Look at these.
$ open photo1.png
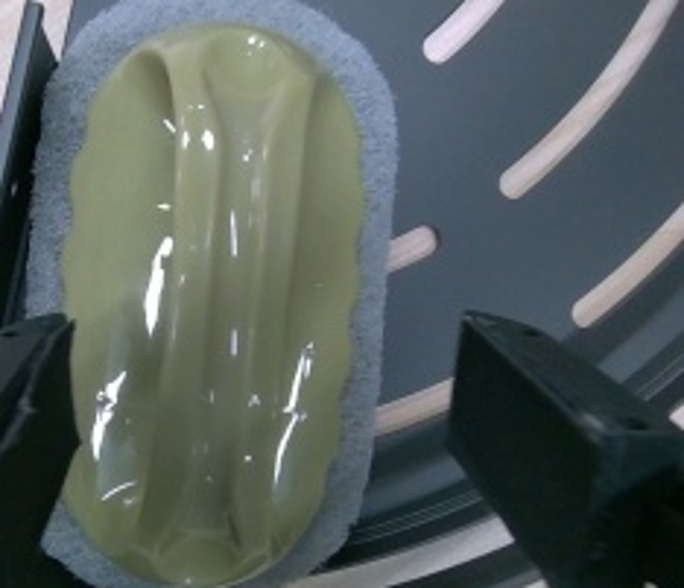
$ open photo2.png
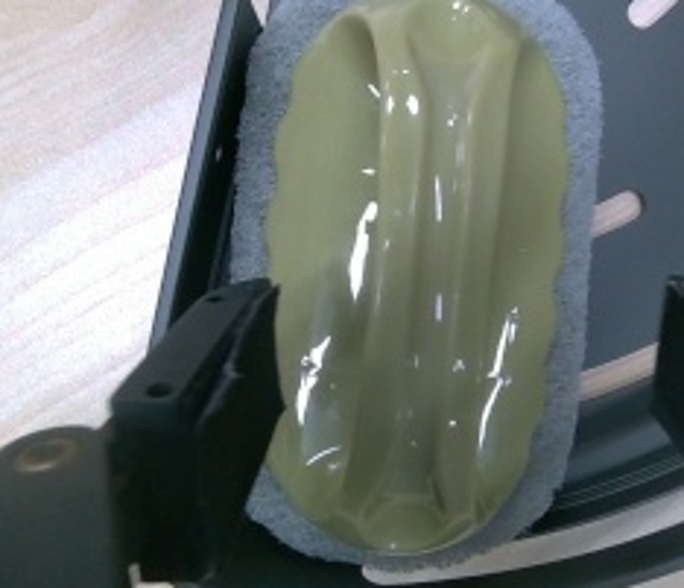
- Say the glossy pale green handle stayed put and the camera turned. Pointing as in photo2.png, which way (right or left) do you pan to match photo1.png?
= right
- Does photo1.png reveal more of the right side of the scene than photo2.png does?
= yes
